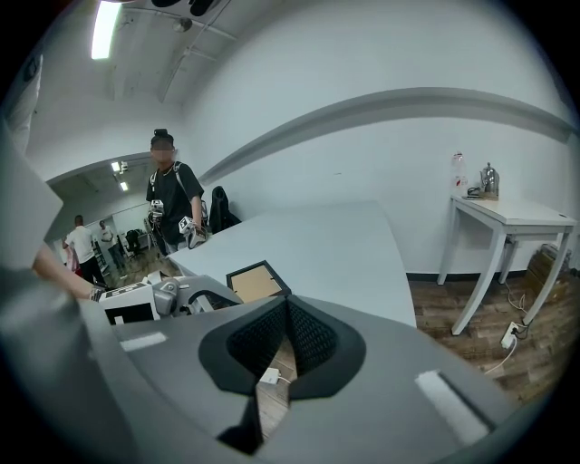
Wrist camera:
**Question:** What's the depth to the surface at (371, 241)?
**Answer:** 40.3 centimetres.

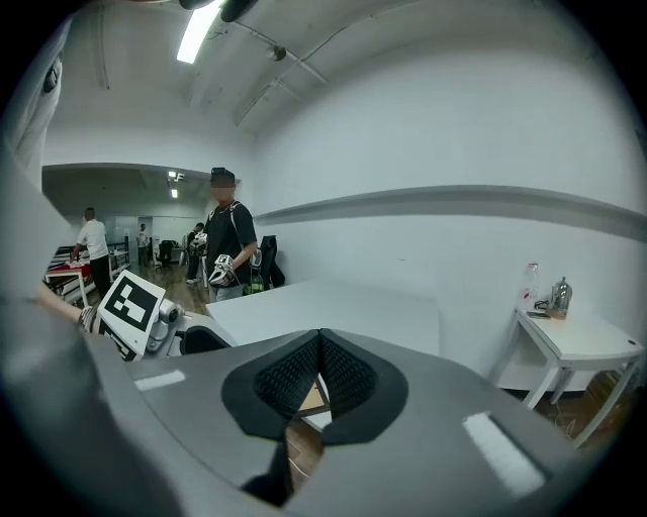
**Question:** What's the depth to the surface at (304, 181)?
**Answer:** 152.5 centimetres.

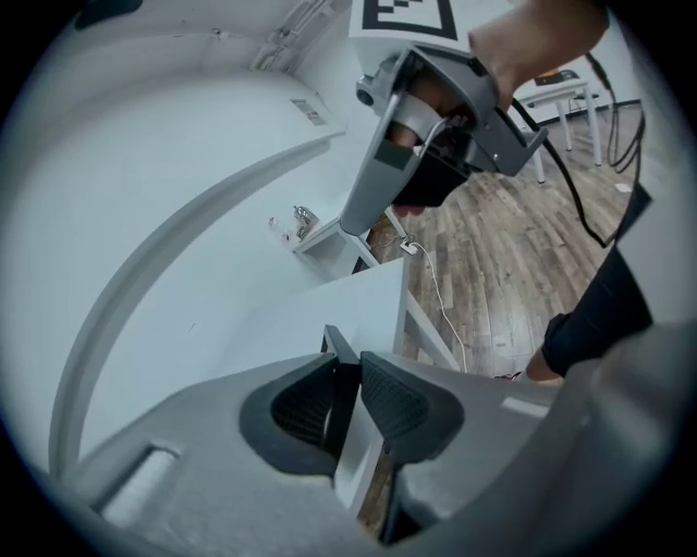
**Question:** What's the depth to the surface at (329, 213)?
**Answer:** 123.1 centimetres.

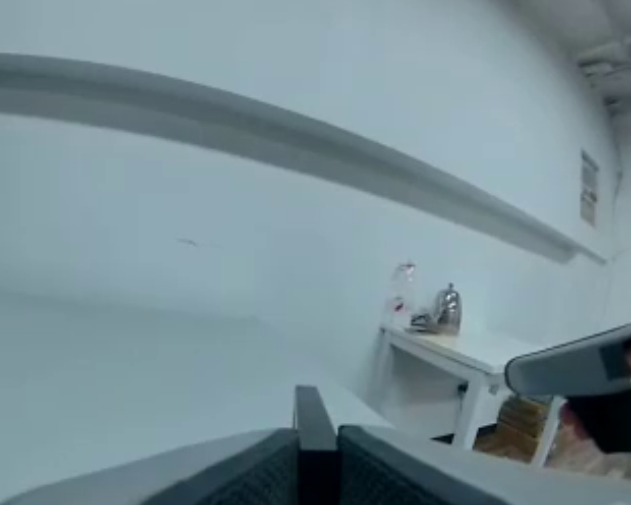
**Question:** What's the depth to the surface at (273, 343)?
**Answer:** 79.0 centimetres.

